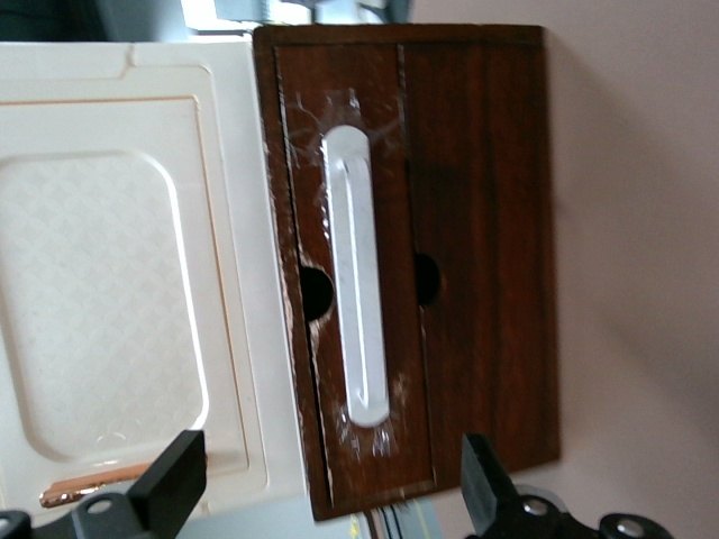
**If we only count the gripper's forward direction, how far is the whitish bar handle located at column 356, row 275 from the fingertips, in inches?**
5.6

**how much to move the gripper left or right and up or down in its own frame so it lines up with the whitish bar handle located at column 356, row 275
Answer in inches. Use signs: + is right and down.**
(0.3, -1.2)

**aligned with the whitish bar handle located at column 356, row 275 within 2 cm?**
No

